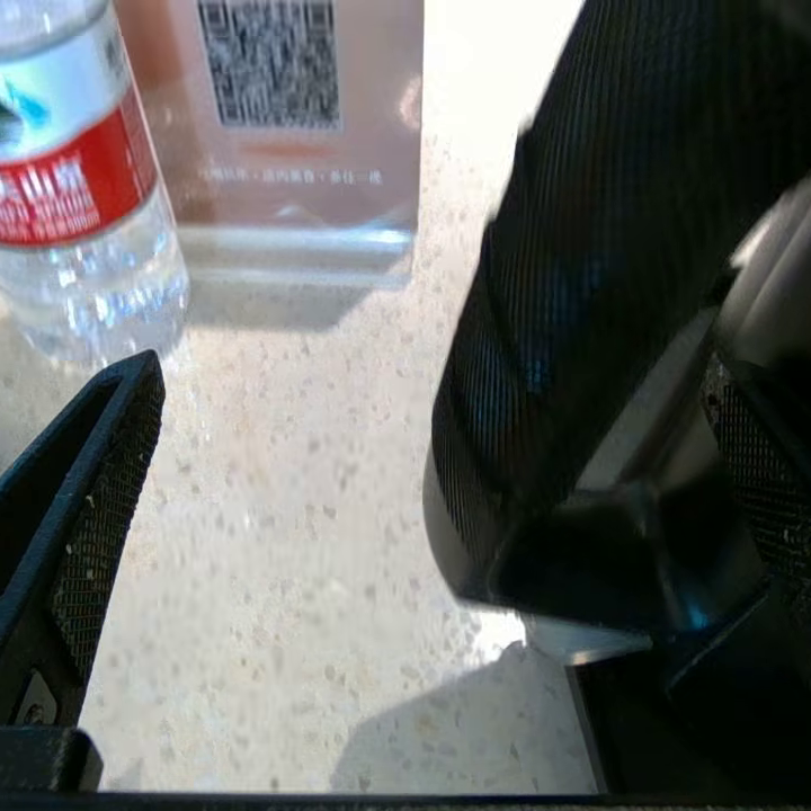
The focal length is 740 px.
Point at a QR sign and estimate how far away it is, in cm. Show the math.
Location: (266, 35)
Opposite edges: (208, 64), (336, 64)
Size in pixels = 336 - 208 = 128 px
Real size ≈ 4.4 cm
Depth = focal length · real size / size in pixels = 740 · 4.4 / 128 = 25.4 cm
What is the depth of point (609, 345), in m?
0.088
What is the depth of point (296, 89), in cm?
25.7
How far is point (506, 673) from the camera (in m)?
0.202
